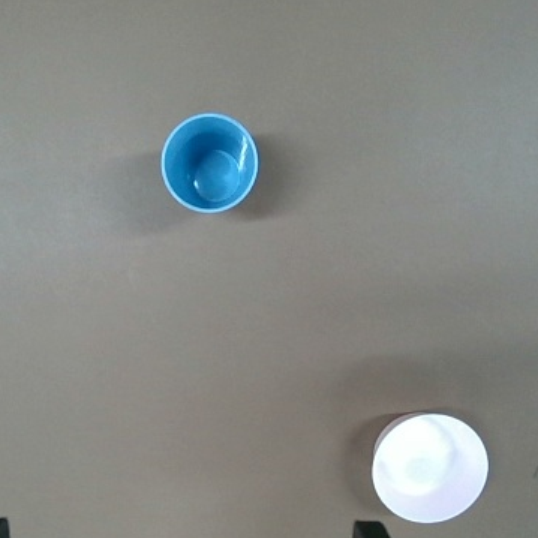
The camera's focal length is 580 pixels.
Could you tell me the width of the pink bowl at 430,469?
12.6 cm
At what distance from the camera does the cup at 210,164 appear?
59.1 cm
